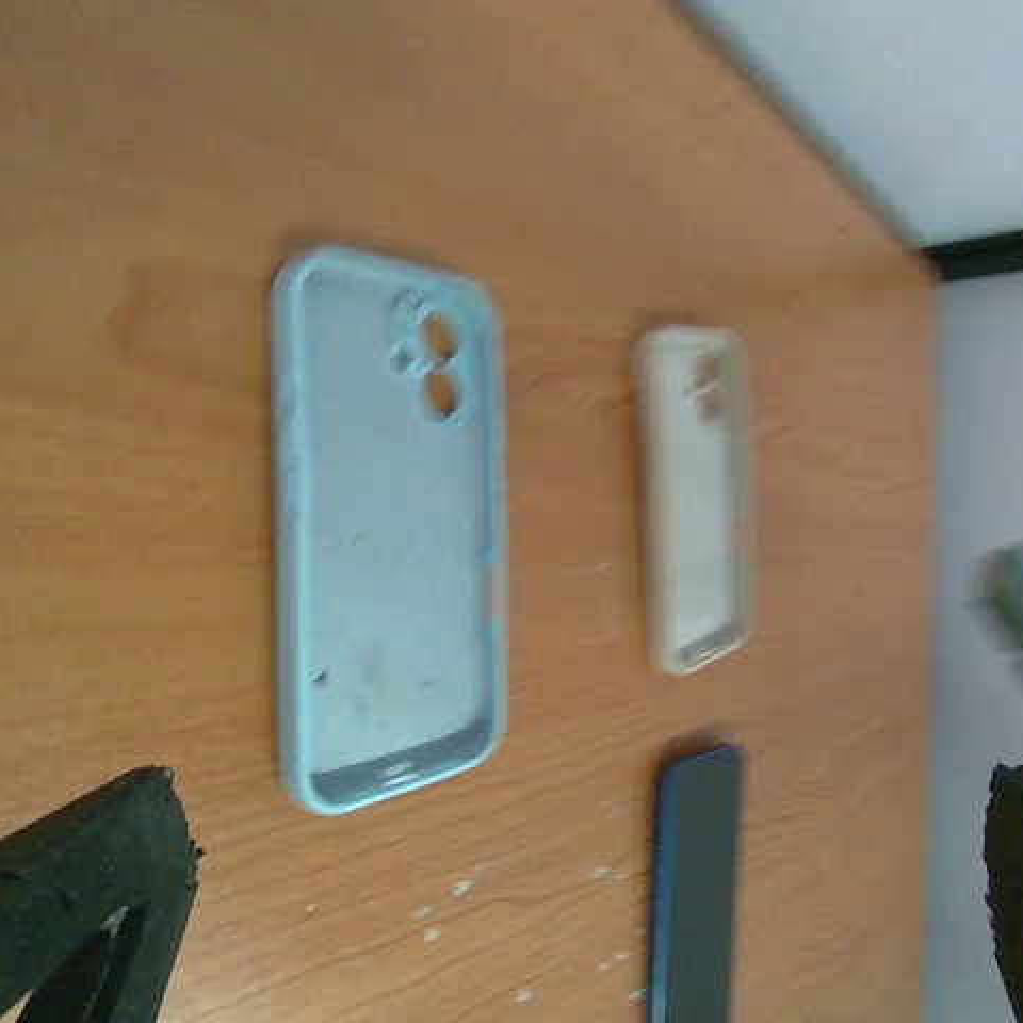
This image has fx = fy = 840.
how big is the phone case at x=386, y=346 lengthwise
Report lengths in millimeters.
Maybe 154 millimeters.

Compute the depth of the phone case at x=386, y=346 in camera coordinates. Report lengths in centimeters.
Around 24.5 centimeters.

